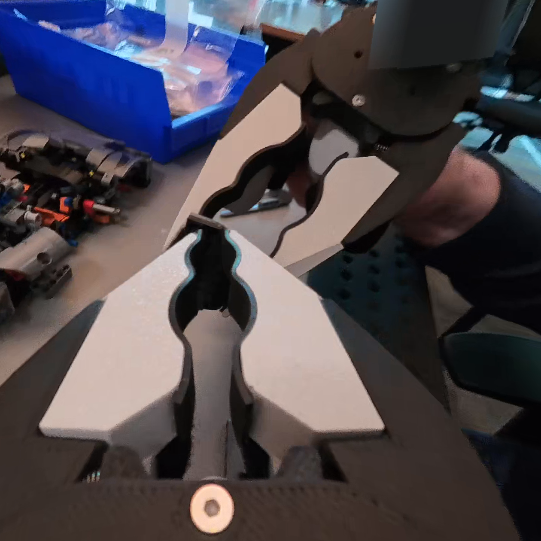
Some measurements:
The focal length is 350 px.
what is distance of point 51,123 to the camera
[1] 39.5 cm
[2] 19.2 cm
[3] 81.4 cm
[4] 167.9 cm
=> 1
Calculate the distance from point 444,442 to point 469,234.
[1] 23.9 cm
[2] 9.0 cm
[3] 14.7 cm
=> 1
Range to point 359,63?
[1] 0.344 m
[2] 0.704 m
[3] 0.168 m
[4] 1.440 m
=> 3
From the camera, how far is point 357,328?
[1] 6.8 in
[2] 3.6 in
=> 2
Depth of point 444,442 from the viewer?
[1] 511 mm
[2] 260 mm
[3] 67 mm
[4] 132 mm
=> 3
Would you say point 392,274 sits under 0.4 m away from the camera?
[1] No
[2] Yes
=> 2
